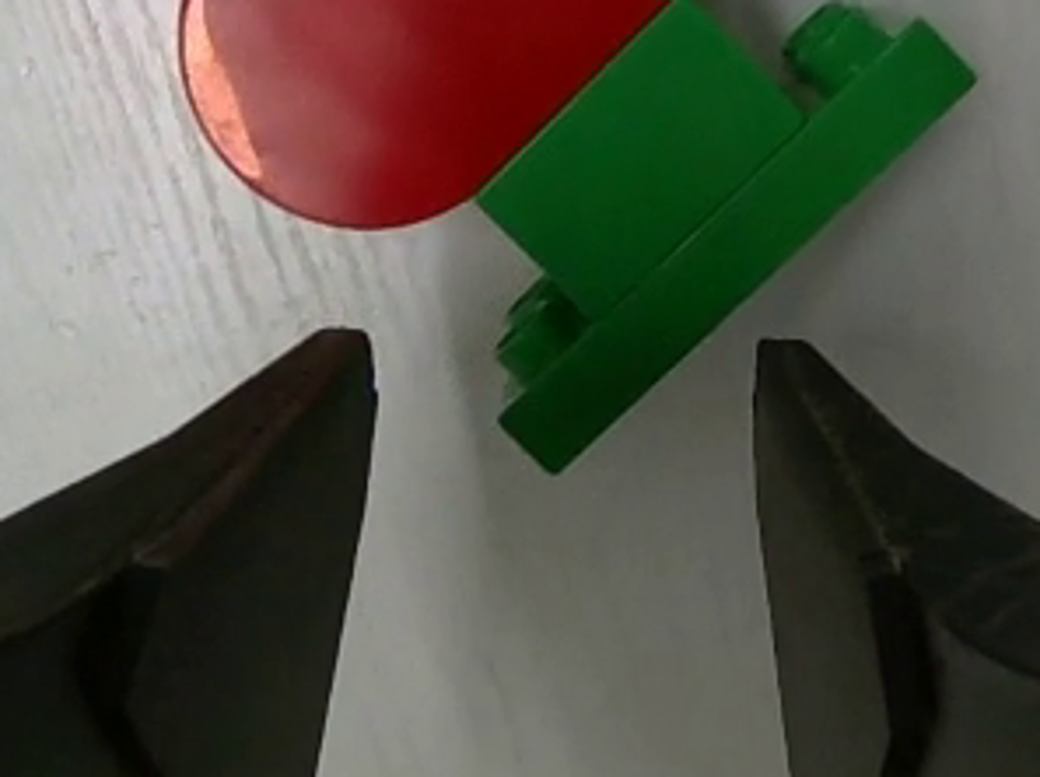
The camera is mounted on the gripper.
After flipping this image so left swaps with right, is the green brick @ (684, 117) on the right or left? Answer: left
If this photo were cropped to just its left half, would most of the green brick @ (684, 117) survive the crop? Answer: no
